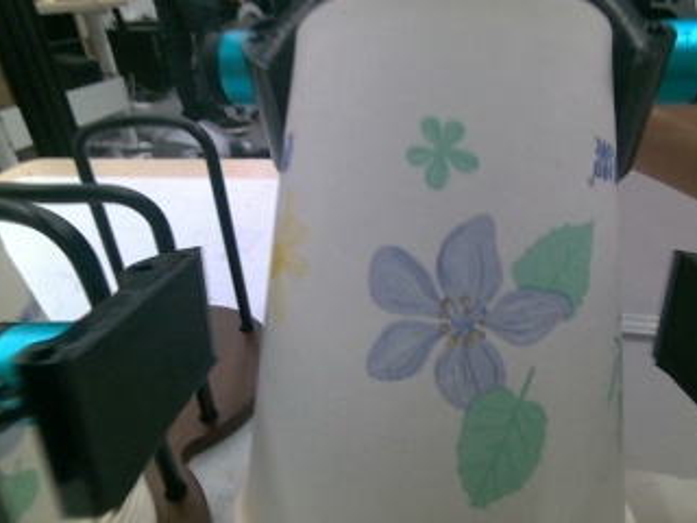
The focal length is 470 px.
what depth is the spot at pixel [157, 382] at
about 7.8 centimetres
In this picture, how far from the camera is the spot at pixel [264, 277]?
about 35.3 centimetres
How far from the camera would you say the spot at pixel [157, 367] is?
about 7.8 centimetres
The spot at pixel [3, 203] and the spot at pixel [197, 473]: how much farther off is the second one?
about 6.7 centimetres
